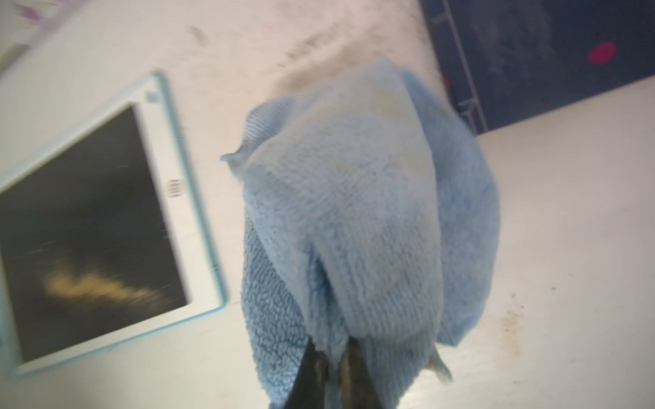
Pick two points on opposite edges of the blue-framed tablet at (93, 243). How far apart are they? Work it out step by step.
Real size ≈ 19.0 cm
Endpoints: (62, 137), (122, 340)
Size in the image = √((122 − 62)² + (340 − 137)²) = 212 px
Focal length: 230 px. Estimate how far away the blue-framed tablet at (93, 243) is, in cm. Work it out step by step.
Distance = focal length × real size / size in the image = 230 × 19.0 / 212 = 20.6 cm
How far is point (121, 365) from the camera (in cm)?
20.5
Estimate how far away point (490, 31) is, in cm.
12.9
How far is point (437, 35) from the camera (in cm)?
13.5
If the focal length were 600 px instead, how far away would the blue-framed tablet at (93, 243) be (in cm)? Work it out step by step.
Distance = focal length × real size / size in the image = 600 × 19.0 / 212 = 53.8 cm
